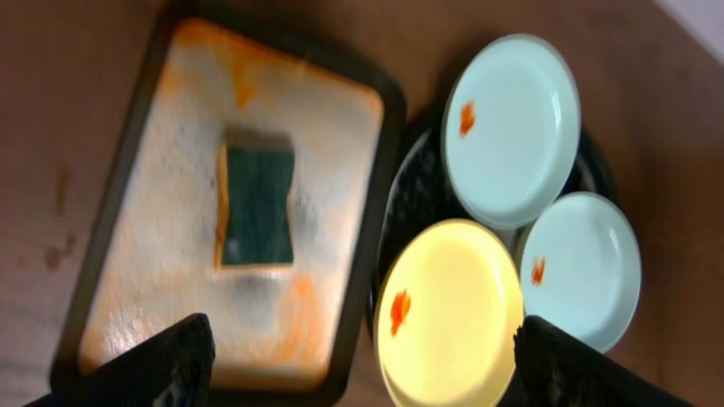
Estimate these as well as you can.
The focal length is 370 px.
Operator: Give the up/down error between the gripper's forward axis and the yellow plate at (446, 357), measured in the wrist camera view. Report lengths in inches.
Robot: 8.5 down
Operator: What's the depth of the yellow plate in this frame, in inches? Just the number.
Robot: 13.9
Operator: Which direction and how far sideways to align the fingertips with the yellow plate, in inches?
Robot: 3.1 to the right
